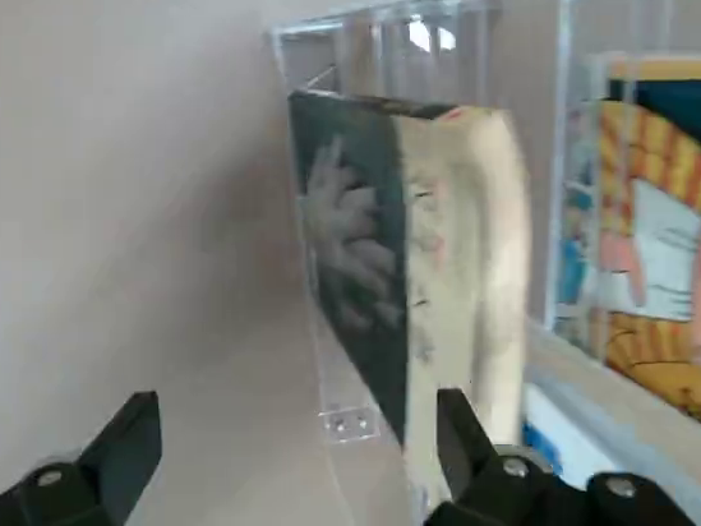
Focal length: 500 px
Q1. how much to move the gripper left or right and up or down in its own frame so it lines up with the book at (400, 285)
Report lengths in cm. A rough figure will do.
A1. 4 centimetres right; 2 centimetres up.

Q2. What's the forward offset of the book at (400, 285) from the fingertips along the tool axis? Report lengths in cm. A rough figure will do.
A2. ~6 centimetres.

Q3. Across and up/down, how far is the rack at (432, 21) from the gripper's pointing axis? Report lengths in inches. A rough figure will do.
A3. 3 inches right; 7 inches up.

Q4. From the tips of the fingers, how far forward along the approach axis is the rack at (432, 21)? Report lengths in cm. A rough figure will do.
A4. ~19 centimetres.

